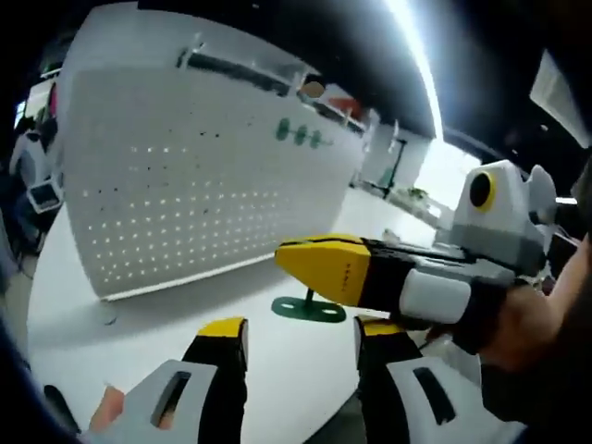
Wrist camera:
Q1. Compute the depth of the spot at (404, 96) in camera coordinates.
A: 1246.4 centimetres B: 596.0 centimetres C: 284.9 centimetres D: 136.2 centimetres
A1. C

Q2. Compute the depth of the spot at (334, 108) in camera coordinates.
A: 148.3 centimetres B: 310.0 centimetres
A2. B

Q3. Camera-wise, the spot at (190, 75) or the spot at (363, 347), which is closer?
A: the spot at (190, 75) B: the spot at (363, 347)
A3. B

